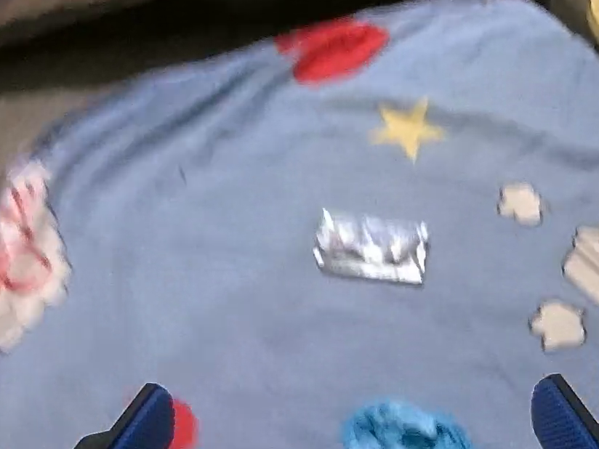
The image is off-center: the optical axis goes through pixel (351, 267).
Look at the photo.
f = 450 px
<question>Estimate the camera-relative 3D coordinates of the small silver wrapper. Units: metres. Axes: x right, y up, z backward.</question>
<answer>(0.005, 0.007, -0.245)</answer>
